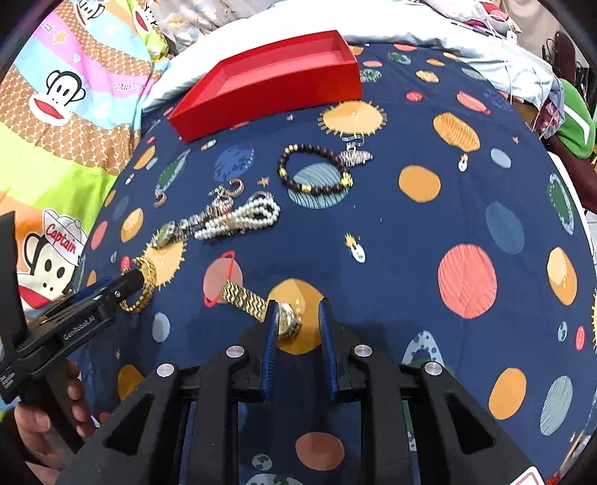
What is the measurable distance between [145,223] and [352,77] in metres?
0.282

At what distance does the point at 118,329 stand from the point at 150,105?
54.8 cm

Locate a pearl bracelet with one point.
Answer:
(243, 220)

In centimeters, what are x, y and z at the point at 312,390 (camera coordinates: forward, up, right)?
(11.9, -8.2, 0.7)

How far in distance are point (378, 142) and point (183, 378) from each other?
0.216 m

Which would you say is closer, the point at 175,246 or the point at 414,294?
the point at 414,294

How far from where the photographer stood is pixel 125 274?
0.510 ft

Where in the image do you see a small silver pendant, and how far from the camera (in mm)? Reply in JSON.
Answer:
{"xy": [355, 157], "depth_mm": 180}

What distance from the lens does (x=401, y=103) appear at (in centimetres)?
20.0

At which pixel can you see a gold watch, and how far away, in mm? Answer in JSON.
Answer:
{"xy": [289, 321], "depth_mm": 135}

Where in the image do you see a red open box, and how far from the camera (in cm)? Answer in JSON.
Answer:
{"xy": [269, 78], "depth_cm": 19.2}

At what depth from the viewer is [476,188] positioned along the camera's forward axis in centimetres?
14.0

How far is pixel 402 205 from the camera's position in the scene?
0.152m

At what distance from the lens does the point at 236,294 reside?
157mm

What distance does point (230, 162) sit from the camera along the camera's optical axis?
223 millimetres

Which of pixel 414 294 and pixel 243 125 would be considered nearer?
pixel 414 294

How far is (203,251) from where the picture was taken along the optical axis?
0.600 feet

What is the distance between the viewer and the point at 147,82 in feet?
1.504

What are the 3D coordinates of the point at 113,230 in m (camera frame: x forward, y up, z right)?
(0.249, 0.030, -0.264)

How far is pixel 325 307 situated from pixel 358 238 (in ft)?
0.196

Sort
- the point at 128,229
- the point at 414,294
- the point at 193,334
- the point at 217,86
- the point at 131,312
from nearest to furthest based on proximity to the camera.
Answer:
the point at 414,294 < the point at 193,334 < the point at 131,312 < the point at 128,229 < the point at 217,86

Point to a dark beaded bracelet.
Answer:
[315,172]
